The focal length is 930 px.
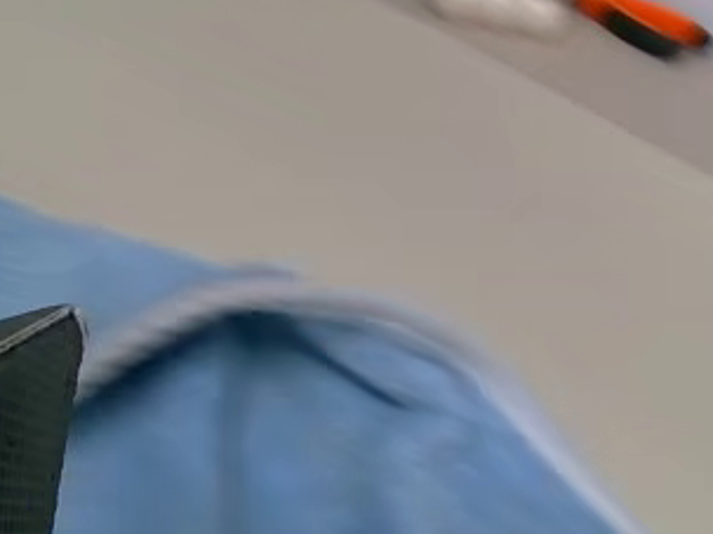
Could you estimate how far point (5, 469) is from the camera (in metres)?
0.078

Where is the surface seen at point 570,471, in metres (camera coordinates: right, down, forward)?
(0.058, 0.056, 0.255)

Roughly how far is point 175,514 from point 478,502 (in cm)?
7.8

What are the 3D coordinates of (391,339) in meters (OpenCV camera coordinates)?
(0.010, 0.020, 0.257)

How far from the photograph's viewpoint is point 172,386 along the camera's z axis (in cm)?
22.7

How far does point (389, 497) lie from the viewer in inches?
8.91

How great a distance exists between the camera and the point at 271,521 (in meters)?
0.209

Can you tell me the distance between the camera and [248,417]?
23.0 centimetres

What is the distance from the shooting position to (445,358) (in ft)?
0.868

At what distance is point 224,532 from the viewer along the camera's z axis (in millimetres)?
202

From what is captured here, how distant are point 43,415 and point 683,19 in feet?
2.132

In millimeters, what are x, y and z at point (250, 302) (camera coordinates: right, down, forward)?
(-27, 9, 241)

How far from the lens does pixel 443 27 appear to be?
589 mm

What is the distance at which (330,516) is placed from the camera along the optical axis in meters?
0.217
